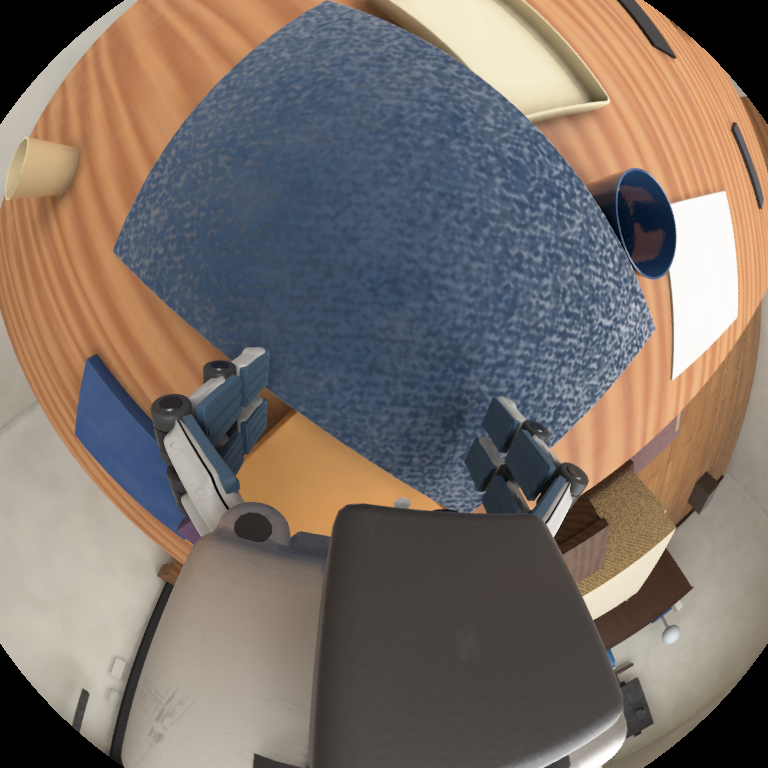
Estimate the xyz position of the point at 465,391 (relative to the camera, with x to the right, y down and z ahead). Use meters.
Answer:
(0.051, 0.005, 0.169)

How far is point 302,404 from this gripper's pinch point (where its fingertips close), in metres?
0.05

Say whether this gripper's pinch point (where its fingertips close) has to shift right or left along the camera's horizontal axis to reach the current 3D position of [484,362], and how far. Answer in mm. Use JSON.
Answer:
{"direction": "right", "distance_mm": 65}

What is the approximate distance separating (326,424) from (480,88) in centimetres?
23.6

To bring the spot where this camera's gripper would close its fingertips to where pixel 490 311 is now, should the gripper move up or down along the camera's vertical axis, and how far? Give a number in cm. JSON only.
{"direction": "up", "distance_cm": 5.7}

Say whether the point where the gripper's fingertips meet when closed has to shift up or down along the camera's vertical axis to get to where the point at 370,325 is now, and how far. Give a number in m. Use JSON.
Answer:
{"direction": "up", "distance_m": 0.048}

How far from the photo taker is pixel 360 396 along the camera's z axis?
0.553 feet

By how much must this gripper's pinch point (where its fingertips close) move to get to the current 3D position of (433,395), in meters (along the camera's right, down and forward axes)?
(0.034, -0.008, 0.021)

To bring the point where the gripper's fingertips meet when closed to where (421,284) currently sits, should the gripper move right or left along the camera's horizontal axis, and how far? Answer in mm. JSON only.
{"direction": "right", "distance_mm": 24}

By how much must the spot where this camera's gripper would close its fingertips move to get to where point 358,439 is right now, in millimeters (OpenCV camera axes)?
(-13, 21, 32)

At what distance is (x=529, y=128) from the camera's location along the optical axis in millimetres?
100

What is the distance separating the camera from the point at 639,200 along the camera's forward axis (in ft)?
0.44

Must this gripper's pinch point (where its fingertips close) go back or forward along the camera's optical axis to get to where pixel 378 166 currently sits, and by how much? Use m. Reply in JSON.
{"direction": "back", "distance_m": 0.034}

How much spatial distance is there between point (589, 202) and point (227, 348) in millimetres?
249

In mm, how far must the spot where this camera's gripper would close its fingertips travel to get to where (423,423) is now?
42

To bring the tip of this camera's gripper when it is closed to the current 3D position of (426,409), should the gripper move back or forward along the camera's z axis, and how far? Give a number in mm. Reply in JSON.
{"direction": "forward", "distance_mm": 25}

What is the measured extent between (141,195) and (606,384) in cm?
36.5

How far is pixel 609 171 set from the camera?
168 mm

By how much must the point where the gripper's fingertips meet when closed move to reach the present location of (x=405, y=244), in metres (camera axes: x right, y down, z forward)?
(0.015, -0.088, -0.016)

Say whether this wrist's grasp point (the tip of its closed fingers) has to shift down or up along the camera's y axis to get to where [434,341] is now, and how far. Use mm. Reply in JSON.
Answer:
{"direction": "up", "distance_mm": 40}
